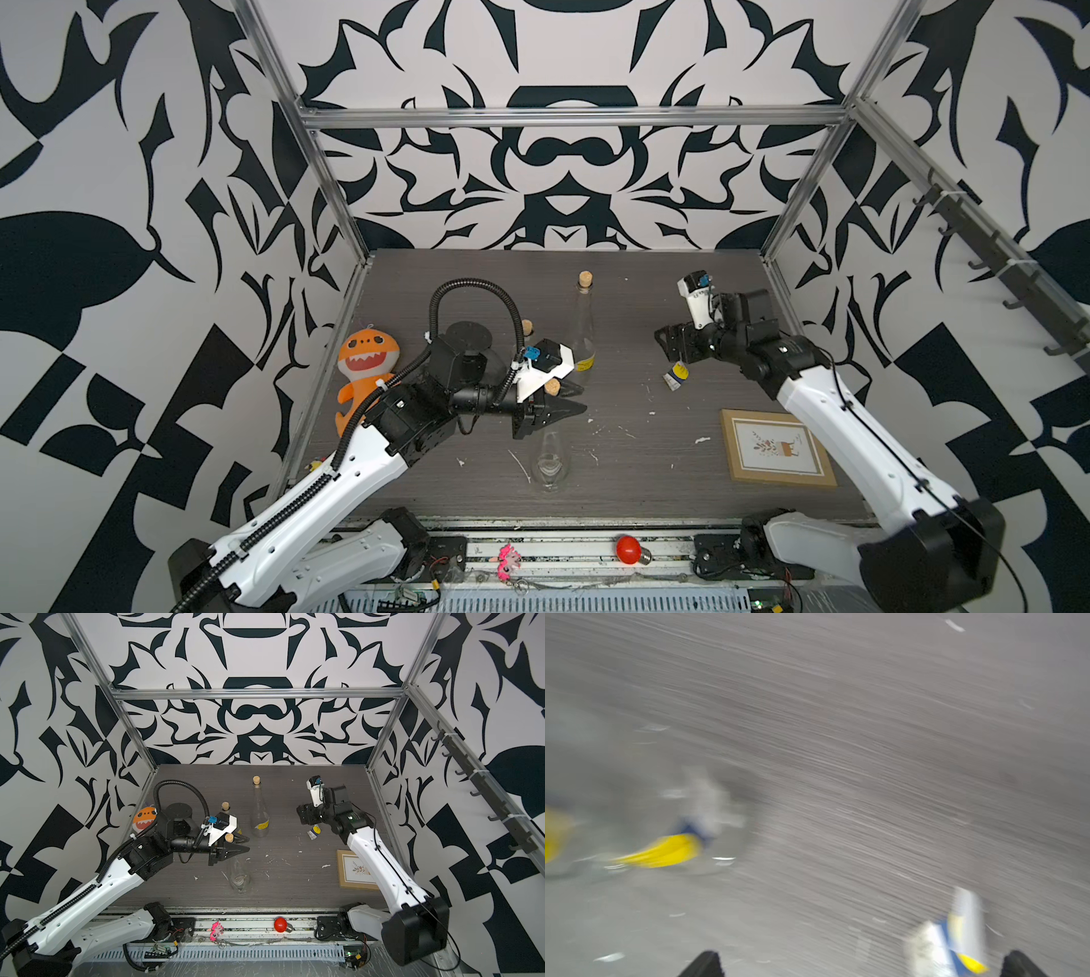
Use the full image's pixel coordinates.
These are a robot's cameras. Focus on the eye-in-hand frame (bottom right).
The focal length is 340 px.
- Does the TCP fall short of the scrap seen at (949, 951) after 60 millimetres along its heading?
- Yes.
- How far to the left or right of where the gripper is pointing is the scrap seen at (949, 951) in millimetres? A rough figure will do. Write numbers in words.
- Right: sixty-five millimetres.
